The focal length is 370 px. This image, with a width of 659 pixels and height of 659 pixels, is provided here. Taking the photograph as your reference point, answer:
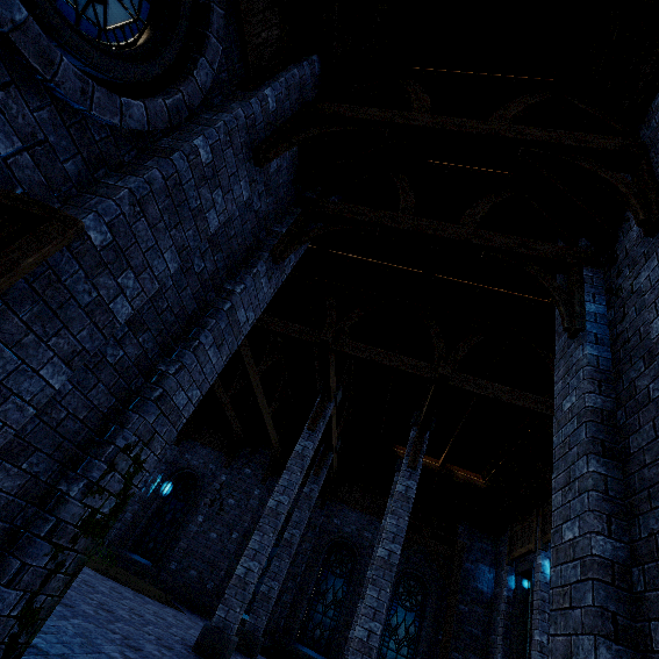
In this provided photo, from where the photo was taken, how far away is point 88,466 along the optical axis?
146 inches

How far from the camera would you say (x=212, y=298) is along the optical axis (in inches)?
204

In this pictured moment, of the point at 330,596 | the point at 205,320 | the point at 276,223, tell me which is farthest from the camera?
the point at 330,596

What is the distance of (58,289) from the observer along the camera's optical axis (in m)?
2.77

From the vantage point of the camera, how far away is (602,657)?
108 inches

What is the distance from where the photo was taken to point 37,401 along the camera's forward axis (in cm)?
286

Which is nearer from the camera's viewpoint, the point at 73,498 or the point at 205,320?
the point at 73,498

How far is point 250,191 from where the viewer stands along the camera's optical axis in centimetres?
482

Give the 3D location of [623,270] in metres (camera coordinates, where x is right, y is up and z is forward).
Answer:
(3.72, 0.75, 4.74)

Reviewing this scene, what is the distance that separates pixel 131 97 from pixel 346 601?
56.7ft

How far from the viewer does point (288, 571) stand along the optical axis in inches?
608

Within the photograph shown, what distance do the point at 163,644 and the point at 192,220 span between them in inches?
323

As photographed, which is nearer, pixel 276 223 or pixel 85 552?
pixel 85 552

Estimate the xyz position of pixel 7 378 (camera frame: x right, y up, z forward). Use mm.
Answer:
(-2273, -343, 2602)

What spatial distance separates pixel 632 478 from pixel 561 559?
3.37 feet

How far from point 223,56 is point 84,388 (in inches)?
155

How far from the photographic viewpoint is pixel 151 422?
13.9 ft

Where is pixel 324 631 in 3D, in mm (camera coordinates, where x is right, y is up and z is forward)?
(-201, -11709, 14482)

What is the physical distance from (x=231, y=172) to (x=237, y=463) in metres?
16.7

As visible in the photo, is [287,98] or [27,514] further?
[287,98]

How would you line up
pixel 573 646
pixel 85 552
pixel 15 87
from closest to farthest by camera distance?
pixel 15 87
pixel 573 646
pixel 85 552

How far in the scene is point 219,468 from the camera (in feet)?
59.7

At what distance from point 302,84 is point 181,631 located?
1245cm
